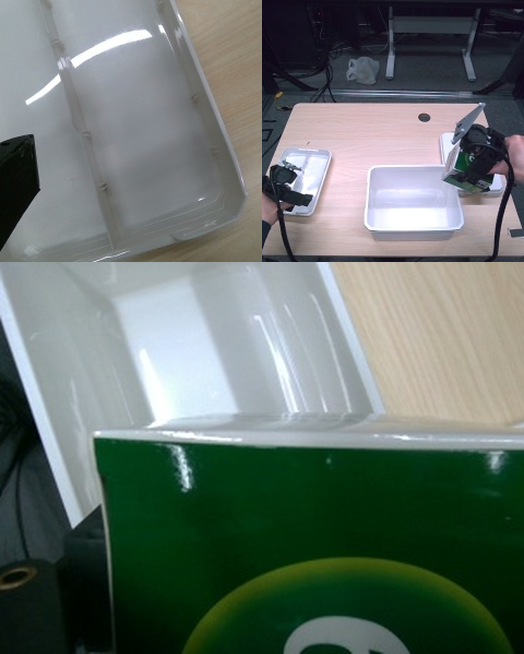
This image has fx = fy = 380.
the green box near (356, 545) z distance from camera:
6.3 centimetres
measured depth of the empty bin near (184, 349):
34.2 centimetres
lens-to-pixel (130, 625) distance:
7.3 centimetres
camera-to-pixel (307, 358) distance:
34.4 centimetres
